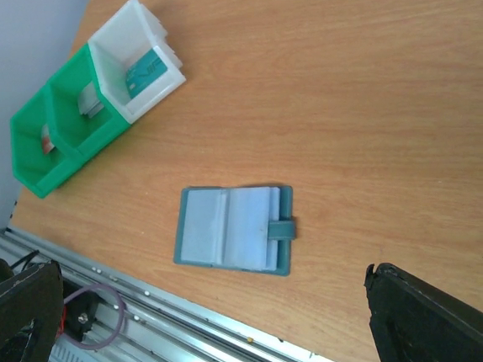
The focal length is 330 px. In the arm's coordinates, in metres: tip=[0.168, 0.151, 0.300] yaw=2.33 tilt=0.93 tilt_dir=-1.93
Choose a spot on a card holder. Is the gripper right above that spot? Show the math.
Card holder: pixel (235, 229)
Spot straight below the gripper: (362, 284)
Offset right in the image ~ -0.137 m
Offset up in the image ~ 0.065 m
Image right, in the arm's axes = (cos(yaw), sin(yaw)) = (cos(2.33), sin(2.33)) = (-0.688, 0.725)
Image up, in the arm's axes = (-sin(yaw), cos(yaw)) = (-0.725, -0.688)
Move = offset right * image right + offset up * image up = -0.137 * (-0.688, 0.725) + 0.065 * (-0.725, -0.688) = (0.047, -0.144) m
New position = tip + move = (0.168, 0.151) + (0.047, -0.144) = (0.215, 0.007) m
Distance to move = sqrt(0.047**2 + (-0.144)**2) = 0.151 m
Lined up (within 0.02 m)? 0.151 >= 0.02, so no
